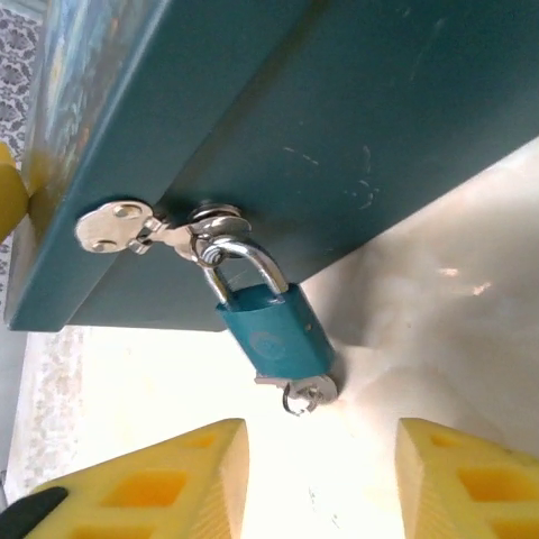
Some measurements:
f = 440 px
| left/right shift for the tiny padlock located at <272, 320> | left 1.2 centimetres |
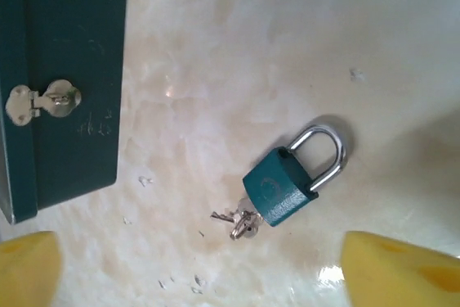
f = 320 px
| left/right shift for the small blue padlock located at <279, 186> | right 3.1 centimetres |
